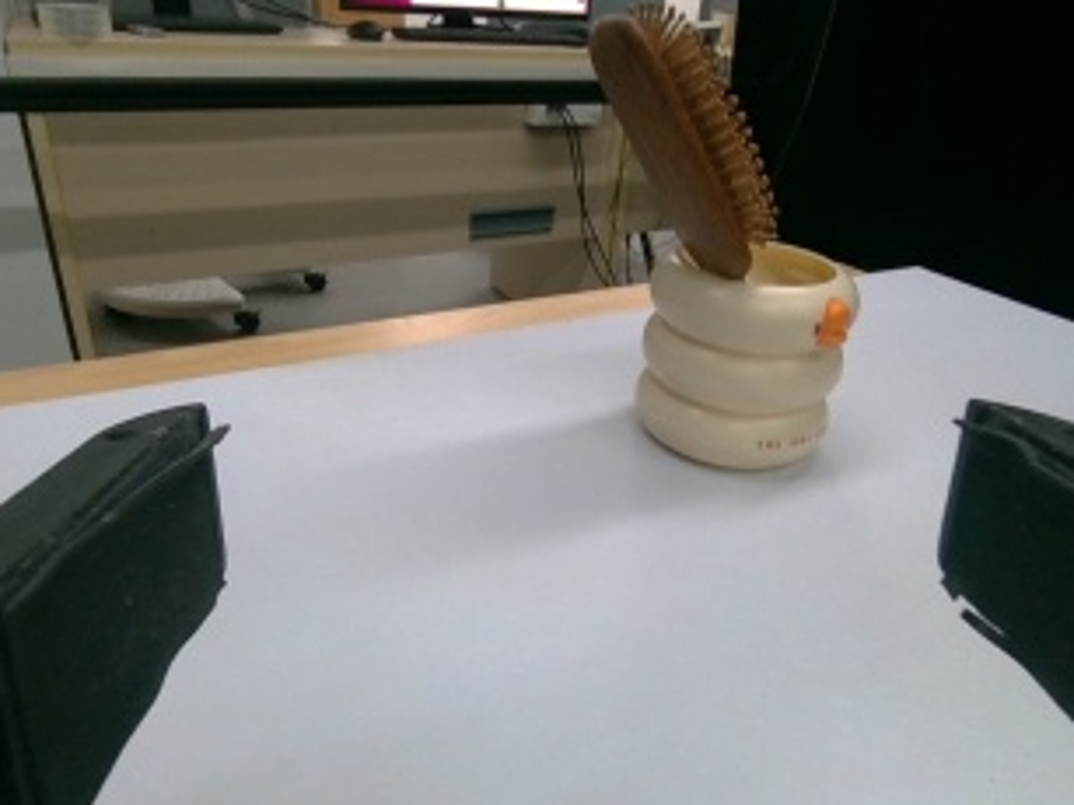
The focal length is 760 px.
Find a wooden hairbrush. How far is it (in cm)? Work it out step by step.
Pixel: (680, 113)
Opposite edges: (627, 14), (750, 250)
Span in pixels = sqrt((750 - 627)^2 + (250 - 14)^2) = 266 px
Physical span ≈ 11.3 cm
Depth = focal length * physical span / span in pixels = 760 * 11.3 / 266 = 32.3 cm
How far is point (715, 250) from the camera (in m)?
0.35
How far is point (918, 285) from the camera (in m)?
0.69
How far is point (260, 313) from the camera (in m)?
2.10
